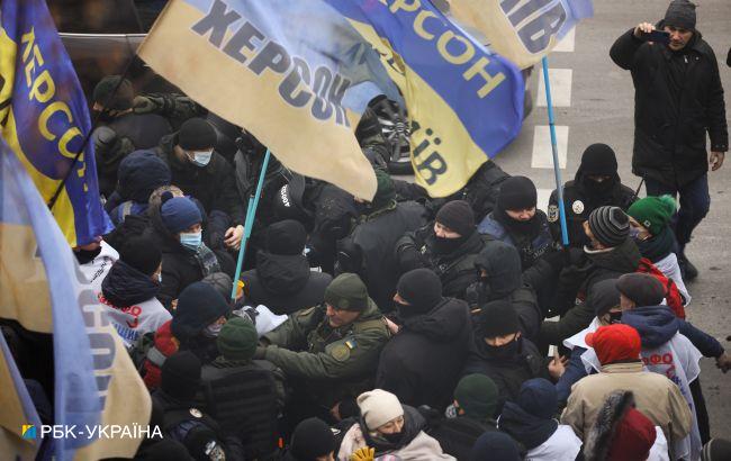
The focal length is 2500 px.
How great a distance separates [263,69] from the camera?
40.0 feet

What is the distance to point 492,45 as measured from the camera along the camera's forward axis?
13.6 m

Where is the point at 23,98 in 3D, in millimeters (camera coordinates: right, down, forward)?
(-1709, -659, 12461)

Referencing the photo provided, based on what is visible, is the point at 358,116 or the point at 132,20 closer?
the point at 358,116

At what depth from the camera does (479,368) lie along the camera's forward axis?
1413cm

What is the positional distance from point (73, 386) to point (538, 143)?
16.4 meters

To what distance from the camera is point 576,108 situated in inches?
1099

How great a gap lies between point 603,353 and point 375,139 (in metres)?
7.12

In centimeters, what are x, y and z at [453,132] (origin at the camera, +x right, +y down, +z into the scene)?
(47, -53, 1342)

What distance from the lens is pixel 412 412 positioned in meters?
12.9

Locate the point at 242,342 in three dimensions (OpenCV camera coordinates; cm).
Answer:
(-66, 60, 1334)

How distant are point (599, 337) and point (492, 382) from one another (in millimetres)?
625

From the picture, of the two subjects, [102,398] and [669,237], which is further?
[669,237]

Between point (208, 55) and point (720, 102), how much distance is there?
8258 mm

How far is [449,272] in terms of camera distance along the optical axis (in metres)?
16.0

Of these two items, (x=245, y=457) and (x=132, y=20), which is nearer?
(x=245, y=457)

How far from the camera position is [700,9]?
3241 cm

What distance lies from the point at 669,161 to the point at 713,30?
38.7 ft

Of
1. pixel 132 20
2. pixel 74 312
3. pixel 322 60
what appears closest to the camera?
pixel 74 312

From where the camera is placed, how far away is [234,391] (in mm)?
13328

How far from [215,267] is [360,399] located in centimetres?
357

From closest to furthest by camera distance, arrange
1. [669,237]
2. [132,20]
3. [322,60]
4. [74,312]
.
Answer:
[74,312] < [322,60] < [669,237] < [132,20]

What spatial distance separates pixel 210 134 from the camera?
17.7m
